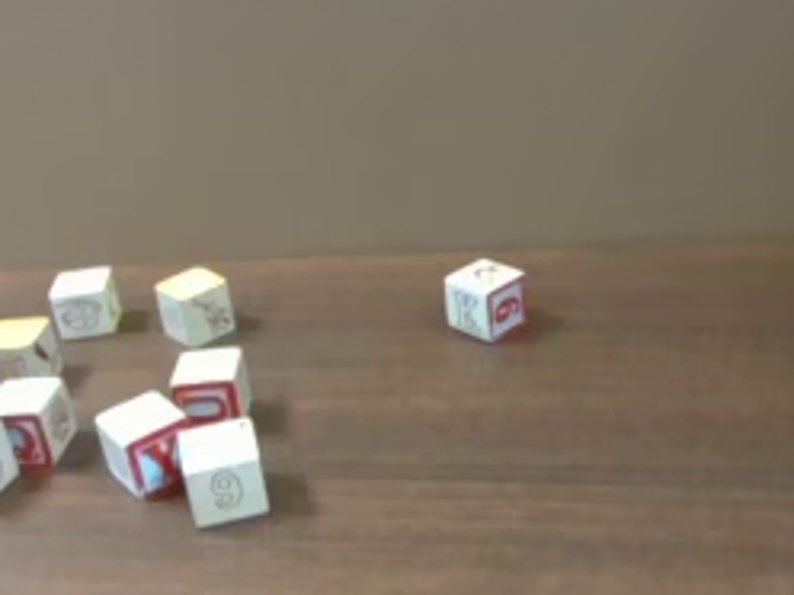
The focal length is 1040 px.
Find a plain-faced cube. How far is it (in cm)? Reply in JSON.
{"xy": [222, 449], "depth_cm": 41.5}
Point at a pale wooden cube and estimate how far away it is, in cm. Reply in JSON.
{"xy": [193, 299], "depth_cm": 55.1}
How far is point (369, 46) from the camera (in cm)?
59.6
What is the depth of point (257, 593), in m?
0.382
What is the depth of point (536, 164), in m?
0.615
